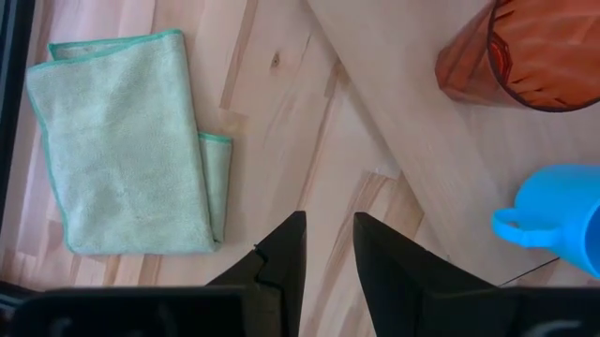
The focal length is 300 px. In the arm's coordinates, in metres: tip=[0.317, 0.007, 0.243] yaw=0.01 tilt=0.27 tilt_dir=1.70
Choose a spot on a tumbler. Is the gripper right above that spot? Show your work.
Tumbler: pixel (525, 51)
Where the gripper would land: (319, 172)
Gap right in the picture ≈ 0.168 m
Gap up in the picture ≈ 0.105 m
Picture right, in the arm's axes = (cos(yaw), sin(yaw)) = (cos(0.01), sin(0.01)) = (1.000, 0.010)
Picture up, in the arm's axes = (-sin(yaw), cos(yaw)) = (-0.010, 1.000)
Move = gap right × picture right + gap up × picture up = 0.168 × (1.000, 0.010) + 0.105 × (-0.010, 1.000) = (0.167, 0.107) m
Target = tip + move = (0.317, 0.007) + (0.167, 0.107) = (0.484, 0.114) m
Length of the move = √(0.167² + 0.107²) = 0.198 m
Lined up (within 0.02 m)? 0.198 ≥ 0.02, so no
